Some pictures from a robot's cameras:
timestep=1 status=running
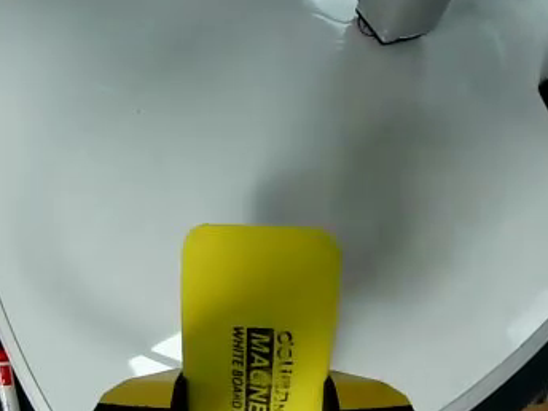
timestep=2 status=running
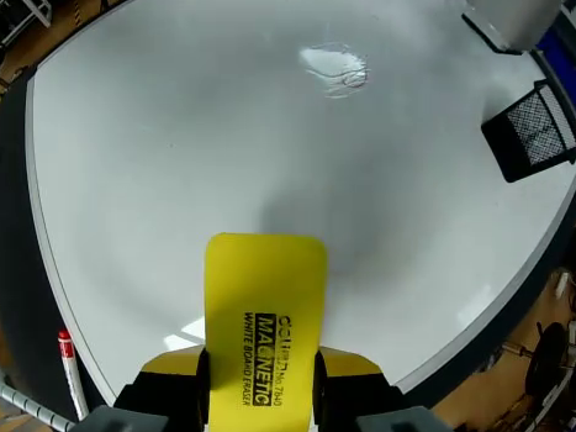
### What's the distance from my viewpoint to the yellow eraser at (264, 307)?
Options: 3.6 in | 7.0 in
3.6 in

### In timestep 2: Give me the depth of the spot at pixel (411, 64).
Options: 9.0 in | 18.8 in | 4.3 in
9.0 in

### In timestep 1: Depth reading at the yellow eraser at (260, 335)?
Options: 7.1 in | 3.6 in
3.6 in

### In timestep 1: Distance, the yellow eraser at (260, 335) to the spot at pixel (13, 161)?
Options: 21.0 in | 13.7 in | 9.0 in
9.0 in

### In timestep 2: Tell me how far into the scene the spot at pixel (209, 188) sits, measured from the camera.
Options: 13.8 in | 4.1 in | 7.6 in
7.6 in

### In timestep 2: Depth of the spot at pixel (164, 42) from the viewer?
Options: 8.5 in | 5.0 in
8.5 in

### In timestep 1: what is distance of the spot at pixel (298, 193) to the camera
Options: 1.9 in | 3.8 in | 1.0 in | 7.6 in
7.6 in

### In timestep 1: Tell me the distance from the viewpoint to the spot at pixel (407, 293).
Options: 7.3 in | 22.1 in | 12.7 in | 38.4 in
7.3 in

